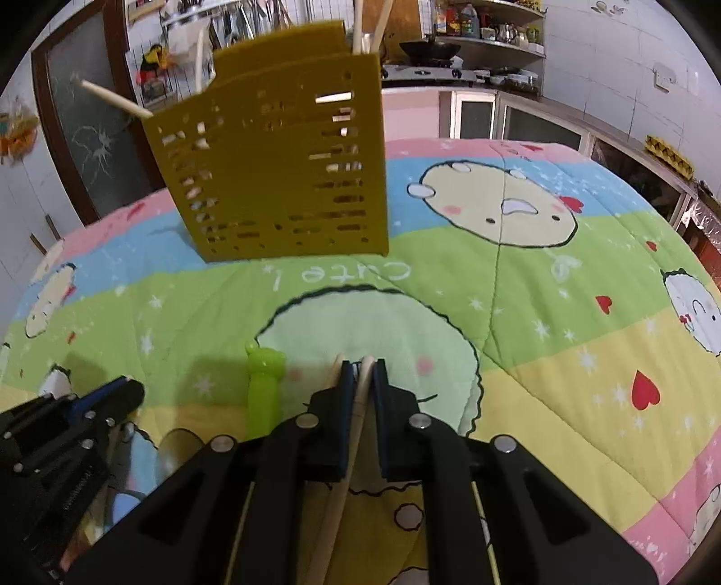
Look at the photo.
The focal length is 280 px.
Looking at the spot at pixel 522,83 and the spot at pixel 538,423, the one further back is the spot at pixel 522,83.
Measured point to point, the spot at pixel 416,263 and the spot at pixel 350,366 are 8.7 cm apart.
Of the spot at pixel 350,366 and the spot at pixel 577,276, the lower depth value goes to the spot at pixel 350,366.
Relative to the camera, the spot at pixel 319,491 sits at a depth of 9.4 cm.
